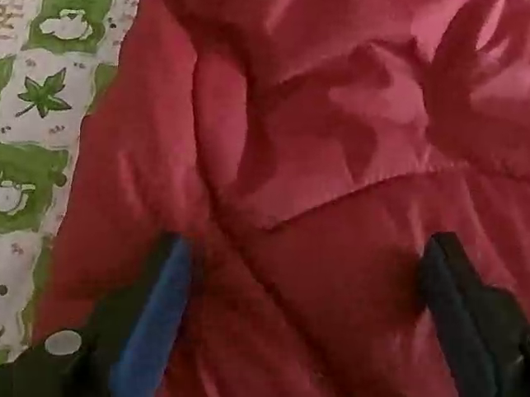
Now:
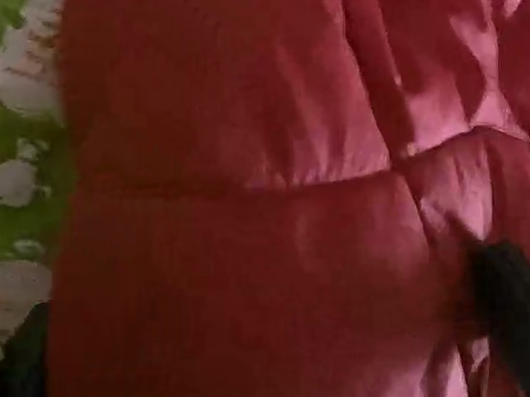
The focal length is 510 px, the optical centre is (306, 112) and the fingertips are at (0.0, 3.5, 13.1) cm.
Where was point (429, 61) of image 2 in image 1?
[301, 146]
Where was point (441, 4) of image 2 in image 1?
[322, 83]
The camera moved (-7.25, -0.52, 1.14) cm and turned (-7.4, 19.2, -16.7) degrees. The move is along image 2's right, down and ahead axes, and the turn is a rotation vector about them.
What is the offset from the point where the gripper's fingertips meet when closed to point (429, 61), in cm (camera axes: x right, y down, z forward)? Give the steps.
Match in image 1: (301, 146)
Lens distortion: small
Without the rotation = (301, 146) rotated by (7.4, -19.2, 16.7) degrees = (125, 51)
Shift in x = 125 - 429 = -304 px
Pixels from centre = 125 - 306 = -181 px
Depth = (focal length * move right - pixels from centre * move ahead) / shift = (510 * (-7.25) - (-181) * 1.14) / (-304) = (-3697.5 - (-206.34)) / (-304) = -3491.16 / (-304) = 11.5 cm
Right of the camera = (x - centre x) * depth / focal length = (429 - 306) * 11.5 / 510 = 2.8 cm
Down from the camera = (y - centre y) * depth / focal length = (61 - 112) * 11.5 / 510 = -1.1 cm
From the fingertips = (right, down, depth) - fingertips = (2.8, -1.1, 11.5) - (0.0, 3.5, 13.1) = (2.8, -4.6, -1.6) cm
Is that point where the fingertips would close? no
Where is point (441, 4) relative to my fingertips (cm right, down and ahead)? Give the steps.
Match in image 1: (322, 83)
Lens distortion: small
Without the rotation = (322, 83) rotated by (7.4, -19.2, 16.7) degrees = (166, -6)
Shift in x = 166 - 441 = -275 px
Pixels from centre = 166 - 306 = -140 px
Depth = (focal length * move right - pixels from centre * move ahead) / shift = (510 * (-7.25) - (-140) * 1.14) / (-275) = (-3697.5 - (-159.6)) / (-275) = -3537.9 / (-275) = 12.9 cm
Right of the camera ≈ 3.6 cm
Down from the camera ≈ -2.9 cm
From the fingertips = (right, down, depth) - fingertips = (3.6, -2.9, 12.9) - (0.0, 3.5, 13.1) = (3.6, -6.4, -0.2) cm
Is that point where the fingertips would close? no
